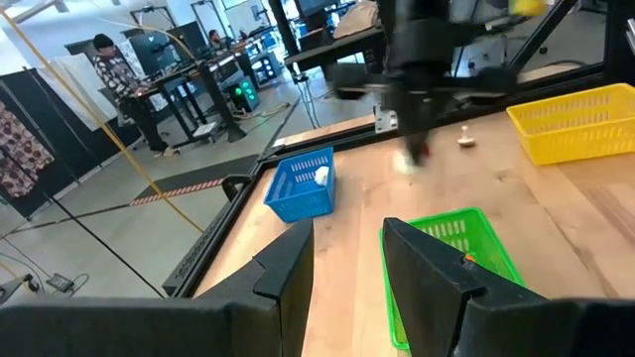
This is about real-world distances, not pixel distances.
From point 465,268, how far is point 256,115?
15.476 feet

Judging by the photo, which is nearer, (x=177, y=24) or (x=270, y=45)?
(x=177, y=24)

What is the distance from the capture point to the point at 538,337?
0.04 metres

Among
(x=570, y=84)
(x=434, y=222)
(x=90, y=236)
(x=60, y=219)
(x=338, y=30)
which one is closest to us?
(x=434, y=222)

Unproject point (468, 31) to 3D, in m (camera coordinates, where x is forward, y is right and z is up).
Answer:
(0.266, 0.124, 0.125)

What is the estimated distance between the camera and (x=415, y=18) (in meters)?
0.30

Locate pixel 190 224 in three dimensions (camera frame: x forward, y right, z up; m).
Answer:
(2.561, -1.038, -0.343)

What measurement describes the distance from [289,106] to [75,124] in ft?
10.27

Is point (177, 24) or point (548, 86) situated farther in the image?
point (177, 24)

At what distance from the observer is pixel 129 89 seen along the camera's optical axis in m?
4.00

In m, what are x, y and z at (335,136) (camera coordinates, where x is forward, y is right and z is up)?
(0.768, 0.038, 0.108)

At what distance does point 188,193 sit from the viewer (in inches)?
122.96

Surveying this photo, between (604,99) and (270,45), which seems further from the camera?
(270,45)

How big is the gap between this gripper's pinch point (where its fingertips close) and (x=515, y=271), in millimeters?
231

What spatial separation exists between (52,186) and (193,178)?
2.33 m

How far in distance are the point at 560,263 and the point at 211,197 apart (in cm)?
280.0

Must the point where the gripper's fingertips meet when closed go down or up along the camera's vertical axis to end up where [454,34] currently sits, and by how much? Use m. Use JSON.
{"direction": "up", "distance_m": 0.143}

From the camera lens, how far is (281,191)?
0.59 metres

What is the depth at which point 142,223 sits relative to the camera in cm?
290.0

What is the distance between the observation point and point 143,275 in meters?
2.17

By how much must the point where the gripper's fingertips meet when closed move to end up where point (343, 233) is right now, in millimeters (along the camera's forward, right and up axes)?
(374, 25, -59)

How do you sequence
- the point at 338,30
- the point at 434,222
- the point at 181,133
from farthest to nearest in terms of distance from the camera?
the point at 181,133, the point at 338,30, the point at 434,222

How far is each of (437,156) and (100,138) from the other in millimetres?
5680

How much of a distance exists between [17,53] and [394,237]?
585.0 centimetres

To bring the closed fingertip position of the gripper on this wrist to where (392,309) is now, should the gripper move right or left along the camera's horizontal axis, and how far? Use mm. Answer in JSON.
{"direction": "right", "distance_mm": 53}

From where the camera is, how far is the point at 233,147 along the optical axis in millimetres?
3823

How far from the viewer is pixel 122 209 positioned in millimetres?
3375
